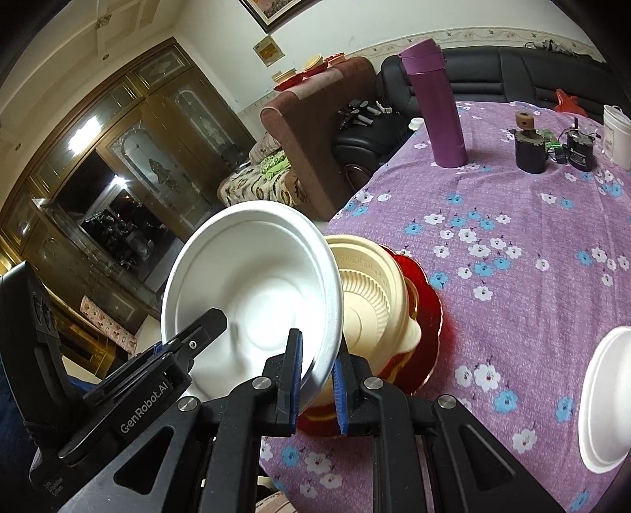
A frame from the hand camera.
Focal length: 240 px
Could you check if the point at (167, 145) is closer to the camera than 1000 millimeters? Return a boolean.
false
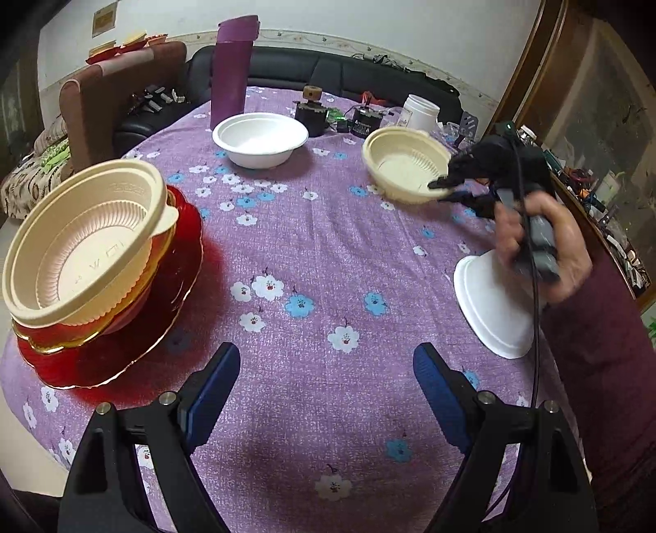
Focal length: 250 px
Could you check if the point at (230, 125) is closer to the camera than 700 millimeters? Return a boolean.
true
